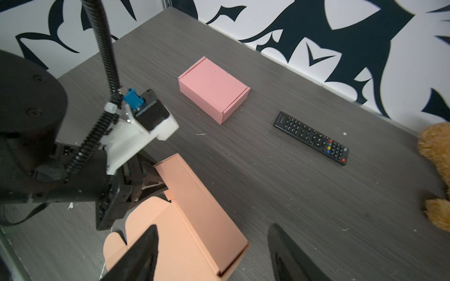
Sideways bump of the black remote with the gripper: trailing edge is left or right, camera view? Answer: left
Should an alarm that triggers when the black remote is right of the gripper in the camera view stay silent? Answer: no
